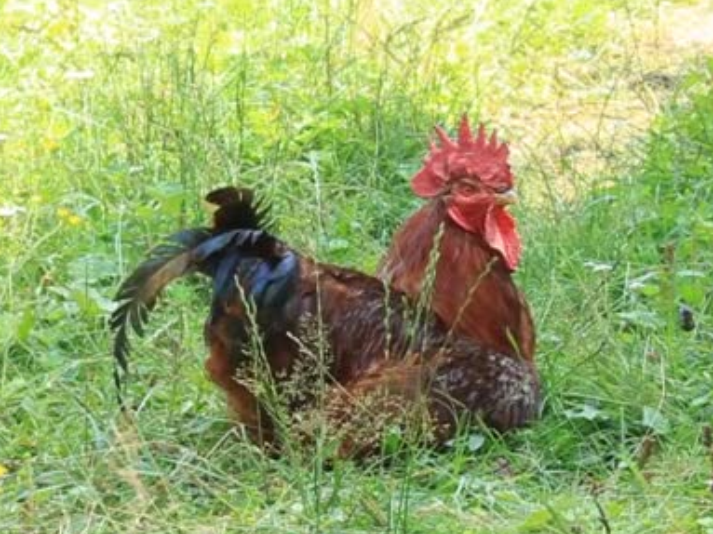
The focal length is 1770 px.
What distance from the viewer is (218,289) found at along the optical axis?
13.2 feet

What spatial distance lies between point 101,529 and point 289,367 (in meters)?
0.60

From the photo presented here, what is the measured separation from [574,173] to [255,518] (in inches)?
89.0

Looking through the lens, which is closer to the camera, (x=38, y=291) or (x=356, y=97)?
(x=38, y=291)

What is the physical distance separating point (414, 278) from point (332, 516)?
86 centimetres

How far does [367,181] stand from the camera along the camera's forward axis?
5.69 m

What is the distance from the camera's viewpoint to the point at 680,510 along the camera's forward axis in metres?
3.62

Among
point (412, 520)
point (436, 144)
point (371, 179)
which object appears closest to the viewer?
point (412, 520)

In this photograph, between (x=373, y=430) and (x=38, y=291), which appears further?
(x=38, y=291)

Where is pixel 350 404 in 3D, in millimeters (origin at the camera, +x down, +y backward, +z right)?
(313, -4023, -13)

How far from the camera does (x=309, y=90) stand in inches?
244

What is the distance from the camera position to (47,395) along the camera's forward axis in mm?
4531

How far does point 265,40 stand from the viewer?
6.68 meters

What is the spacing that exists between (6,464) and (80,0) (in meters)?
3.42

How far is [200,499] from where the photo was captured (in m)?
3.90

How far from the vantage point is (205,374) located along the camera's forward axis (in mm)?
4331

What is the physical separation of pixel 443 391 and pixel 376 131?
6.24 feet

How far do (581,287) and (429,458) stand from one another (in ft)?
3.14

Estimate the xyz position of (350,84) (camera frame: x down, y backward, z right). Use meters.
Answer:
(-0.63, -6.12, -0.02)

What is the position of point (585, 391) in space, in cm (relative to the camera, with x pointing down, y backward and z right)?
(30, -432, 56)

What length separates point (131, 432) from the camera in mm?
3958

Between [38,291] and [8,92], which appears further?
[8,92]

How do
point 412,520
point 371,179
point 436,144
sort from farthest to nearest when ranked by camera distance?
point 371,179, point 436,144, point 412,520
